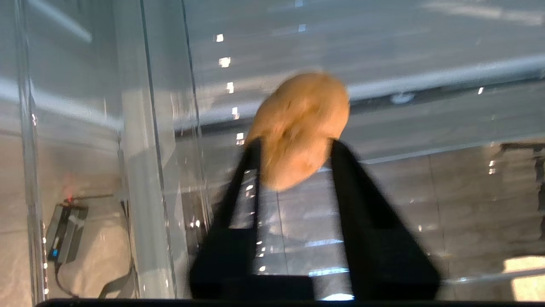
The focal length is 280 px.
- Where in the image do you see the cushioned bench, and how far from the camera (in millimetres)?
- This photo doesn't show any cushioned bench.
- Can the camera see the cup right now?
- No
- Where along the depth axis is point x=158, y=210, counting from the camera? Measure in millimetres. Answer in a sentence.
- The z-distance from the camera to point x=158, y=210 is 199 mm.
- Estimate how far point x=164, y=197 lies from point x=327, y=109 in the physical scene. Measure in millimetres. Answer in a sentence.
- Between point x=327, y=109 and point x=164, y=197, the distance is 132 mm.
